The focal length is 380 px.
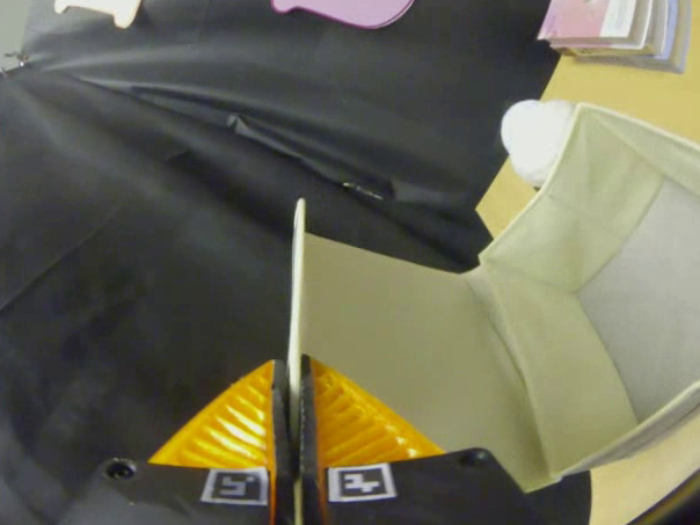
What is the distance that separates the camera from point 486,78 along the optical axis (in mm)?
711

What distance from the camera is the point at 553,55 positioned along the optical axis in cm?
64.7

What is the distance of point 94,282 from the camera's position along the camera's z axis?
43.3 centimetres

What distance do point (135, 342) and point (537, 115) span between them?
0.66 metres

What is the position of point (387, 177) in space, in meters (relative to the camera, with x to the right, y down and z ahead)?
(0.093, -0.227, 0.878)

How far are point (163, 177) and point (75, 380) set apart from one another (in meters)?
0.43

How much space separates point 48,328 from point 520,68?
102.0 centimetres

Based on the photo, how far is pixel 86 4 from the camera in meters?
0.57

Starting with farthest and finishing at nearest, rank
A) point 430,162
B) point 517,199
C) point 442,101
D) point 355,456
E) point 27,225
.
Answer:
1. point 430,162
2. point 442,101
3. point 517,199
4. point 27,225
5. point 355,456

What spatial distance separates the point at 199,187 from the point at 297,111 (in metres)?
0.33

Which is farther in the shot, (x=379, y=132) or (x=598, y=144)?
(x=379, y=132)

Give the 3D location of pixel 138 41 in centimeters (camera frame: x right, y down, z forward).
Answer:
(-50.2, -61.0, 66.5)

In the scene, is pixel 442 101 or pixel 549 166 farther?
pixel 442 101

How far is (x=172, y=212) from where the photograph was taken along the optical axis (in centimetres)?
56.8

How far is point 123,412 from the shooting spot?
35.1 cm

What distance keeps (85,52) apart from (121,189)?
0.58 meters

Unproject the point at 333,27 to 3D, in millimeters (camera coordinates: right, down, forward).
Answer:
(-17, -566, 660)

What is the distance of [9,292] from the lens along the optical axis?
1.166ft

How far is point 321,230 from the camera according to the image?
0.73 meters

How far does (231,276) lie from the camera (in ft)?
1.79

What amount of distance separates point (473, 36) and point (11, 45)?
1.29 metres

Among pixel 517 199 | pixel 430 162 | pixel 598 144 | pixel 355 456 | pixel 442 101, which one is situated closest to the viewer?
pixel 355 456

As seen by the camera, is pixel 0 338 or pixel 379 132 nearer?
pixel 0 338
